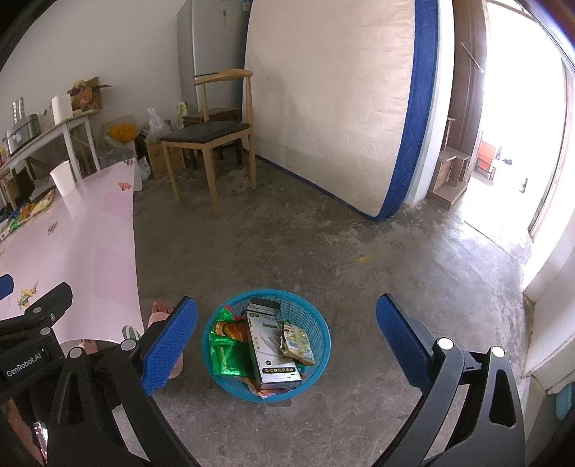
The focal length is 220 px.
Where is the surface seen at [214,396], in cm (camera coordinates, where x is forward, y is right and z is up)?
(46.4, -19.1, -42.8)

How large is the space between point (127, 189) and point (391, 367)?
0.850 m

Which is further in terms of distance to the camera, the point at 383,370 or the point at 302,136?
the point at 302,136

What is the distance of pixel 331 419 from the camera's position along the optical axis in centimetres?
41.6

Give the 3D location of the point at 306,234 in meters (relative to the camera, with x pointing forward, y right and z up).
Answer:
(0.986, 0.093, 0.015)

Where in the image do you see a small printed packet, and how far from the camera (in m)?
[297, 341], 0.423 m

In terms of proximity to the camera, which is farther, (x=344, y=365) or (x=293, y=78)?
(x=293, y=78)

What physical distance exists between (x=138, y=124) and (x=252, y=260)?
2164 mm

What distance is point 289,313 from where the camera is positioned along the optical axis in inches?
19.96

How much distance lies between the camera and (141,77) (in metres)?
1.477

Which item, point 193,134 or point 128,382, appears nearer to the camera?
point 128,382

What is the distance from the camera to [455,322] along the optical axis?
0.593m

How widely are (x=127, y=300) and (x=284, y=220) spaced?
0.886m

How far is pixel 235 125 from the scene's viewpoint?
3.255 ft

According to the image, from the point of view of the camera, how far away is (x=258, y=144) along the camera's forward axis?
1.651 meters

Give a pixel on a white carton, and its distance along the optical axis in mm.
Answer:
(269, 345), 400 mm

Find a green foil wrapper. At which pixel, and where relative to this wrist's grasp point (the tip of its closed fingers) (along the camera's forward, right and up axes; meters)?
(224, 355), offset (0.225, -0.113, -0.180)

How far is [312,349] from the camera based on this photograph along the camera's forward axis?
45.0 centimetres

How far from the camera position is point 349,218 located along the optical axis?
1.085 m

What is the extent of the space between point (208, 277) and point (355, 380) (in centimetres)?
61.7

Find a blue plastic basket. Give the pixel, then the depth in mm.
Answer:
(321, 355), 383 mm
